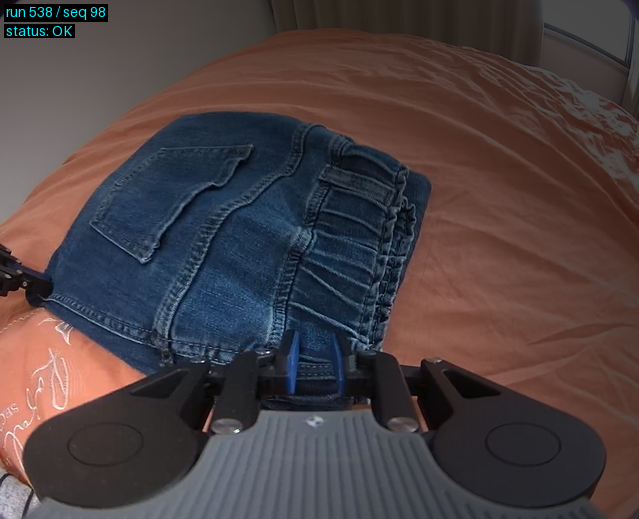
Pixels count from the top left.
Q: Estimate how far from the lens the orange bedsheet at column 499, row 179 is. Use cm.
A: 22.5 centimetres
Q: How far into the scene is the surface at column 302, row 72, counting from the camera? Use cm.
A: 42.1 centimetres
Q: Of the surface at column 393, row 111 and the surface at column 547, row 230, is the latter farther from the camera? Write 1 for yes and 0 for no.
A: 0
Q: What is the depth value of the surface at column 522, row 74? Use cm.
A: 46.3 centimetres
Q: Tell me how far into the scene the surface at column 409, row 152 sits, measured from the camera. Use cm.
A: 25.7 centimetres
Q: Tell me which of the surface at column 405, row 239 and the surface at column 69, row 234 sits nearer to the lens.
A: The surface at column 405, row 239
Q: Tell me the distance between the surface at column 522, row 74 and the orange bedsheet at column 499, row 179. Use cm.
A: 55.5 centimetres
